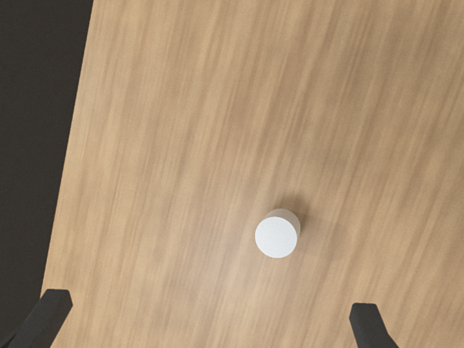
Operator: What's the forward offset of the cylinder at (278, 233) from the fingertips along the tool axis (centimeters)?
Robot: 8.3 centimeters along the approach axis.
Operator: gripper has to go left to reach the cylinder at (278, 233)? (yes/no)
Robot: no
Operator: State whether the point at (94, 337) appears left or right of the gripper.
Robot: Looks like left.
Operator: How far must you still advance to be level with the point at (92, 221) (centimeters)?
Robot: 13.5 centimeters more.
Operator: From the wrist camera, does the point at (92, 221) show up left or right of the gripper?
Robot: Confirmed: left.
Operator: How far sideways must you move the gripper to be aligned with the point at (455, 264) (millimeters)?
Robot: I'd say 137 millimeters right.
